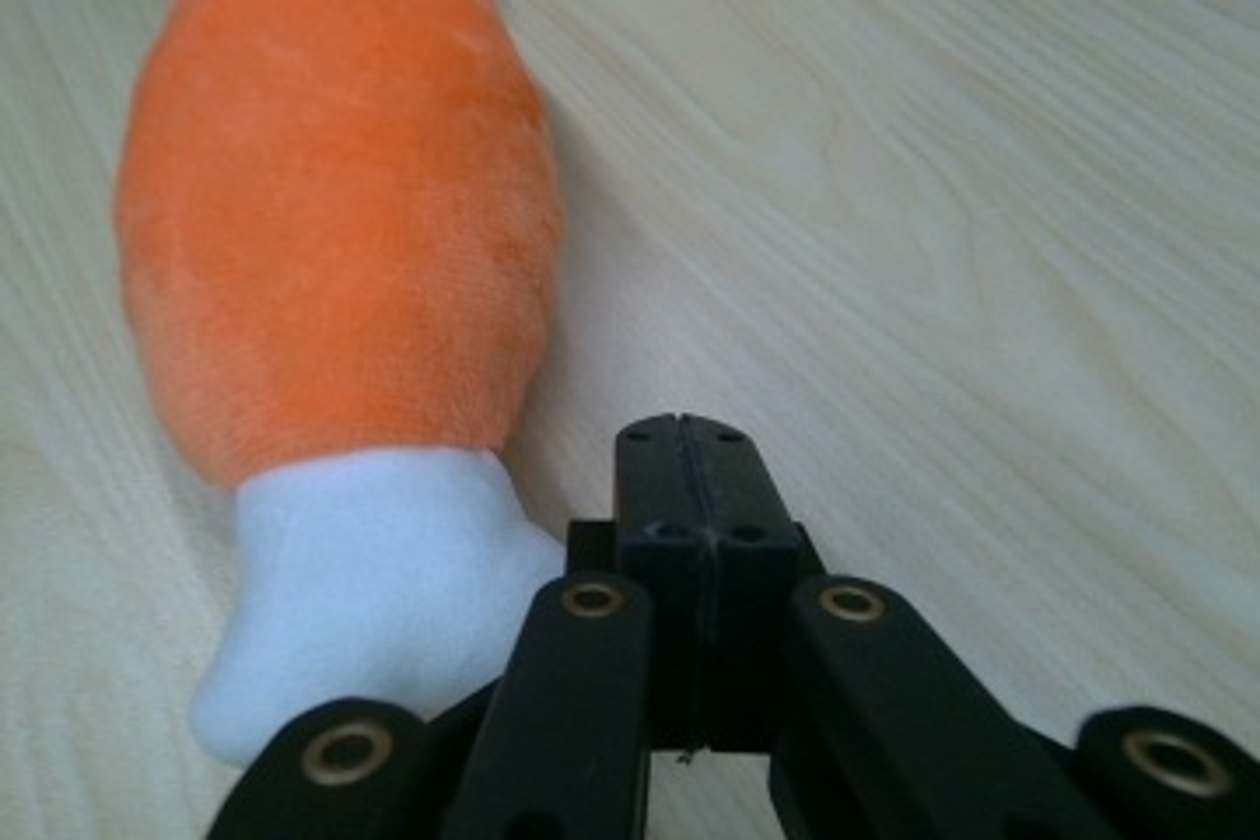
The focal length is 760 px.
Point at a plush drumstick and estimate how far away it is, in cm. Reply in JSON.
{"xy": [341, 204], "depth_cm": 11.1}
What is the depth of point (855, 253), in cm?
15.5
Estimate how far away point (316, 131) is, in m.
0.114
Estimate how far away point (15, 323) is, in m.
0.156
